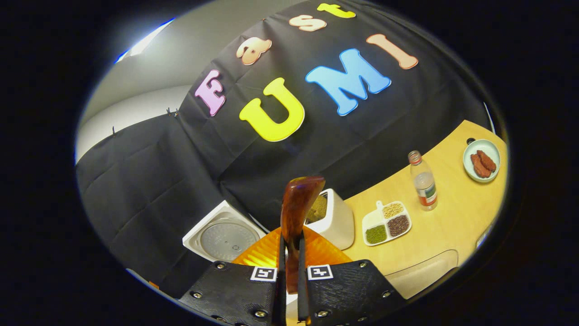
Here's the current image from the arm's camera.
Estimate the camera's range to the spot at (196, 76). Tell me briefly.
Somewhere near 217.5 centimetres.
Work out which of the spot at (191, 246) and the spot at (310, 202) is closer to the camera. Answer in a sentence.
The spot at (310, 202) is closest.
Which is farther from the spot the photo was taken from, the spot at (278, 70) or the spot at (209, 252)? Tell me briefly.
The spot at (278, 70), I'd say.
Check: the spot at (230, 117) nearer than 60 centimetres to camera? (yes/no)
No
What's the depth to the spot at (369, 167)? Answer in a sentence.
The spot at (369, 167) sits about 69.7 centimetres away.
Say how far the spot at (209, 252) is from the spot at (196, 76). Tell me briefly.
Roughly 365.2 centimetres in a straight line.
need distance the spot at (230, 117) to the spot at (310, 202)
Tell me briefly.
About 92.6 centimetres.
